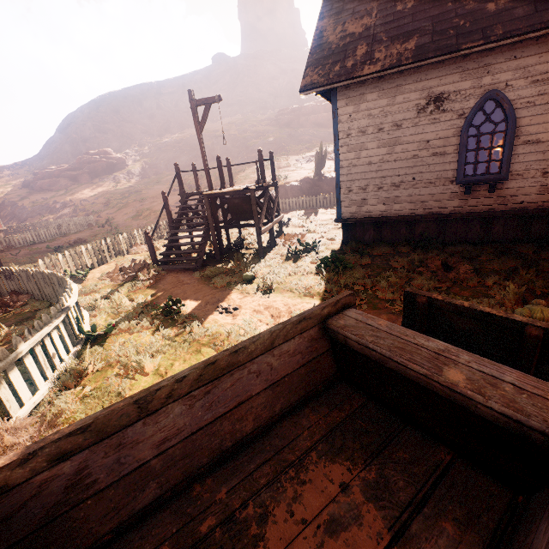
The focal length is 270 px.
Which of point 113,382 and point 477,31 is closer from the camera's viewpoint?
point 113,382

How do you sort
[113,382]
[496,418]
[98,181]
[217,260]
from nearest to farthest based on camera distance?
[496,418]
[113,382]
[217,260]
[98,181]

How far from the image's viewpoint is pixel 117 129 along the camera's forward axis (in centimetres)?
5769

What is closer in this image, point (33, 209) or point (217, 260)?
point (217, 260)

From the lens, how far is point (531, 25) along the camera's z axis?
6035 millimetres

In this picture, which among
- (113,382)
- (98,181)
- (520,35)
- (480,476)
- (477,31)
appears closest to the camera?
(480,476)

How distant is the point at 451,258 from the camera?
276 inches

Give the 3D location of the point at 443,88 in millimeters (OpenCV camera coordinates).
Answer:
(4506, -4939, 7301)

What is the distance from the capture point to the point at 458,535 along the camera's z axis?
1.34 metres

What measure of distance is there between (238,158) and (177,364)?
1657 inches

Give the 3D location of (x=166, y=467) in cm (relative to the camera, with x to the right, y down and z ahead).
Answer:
(-65, 117, 166)

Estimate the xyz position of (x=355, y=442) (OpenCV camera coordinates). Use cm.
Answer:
(55, 113, 185)

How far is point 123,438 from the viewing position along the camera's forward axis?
5.01 feet

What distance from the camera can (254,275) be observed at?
25.2 ft

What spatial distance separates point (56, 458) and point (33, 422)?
3.06 metres

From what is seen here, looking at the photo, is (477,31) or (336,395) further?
(477,31)

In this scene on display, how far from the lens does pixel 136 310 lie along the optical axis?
663cm

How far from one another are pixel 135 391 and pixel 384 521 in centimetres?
372

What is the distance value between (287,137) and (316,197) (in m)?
25.1

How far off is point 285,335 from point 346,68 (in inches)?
346

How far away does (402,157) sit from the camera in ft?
27.0

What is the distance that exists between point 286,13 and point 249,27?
35.1ft

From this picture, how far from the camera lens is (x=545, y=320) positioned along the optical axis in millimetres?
4180
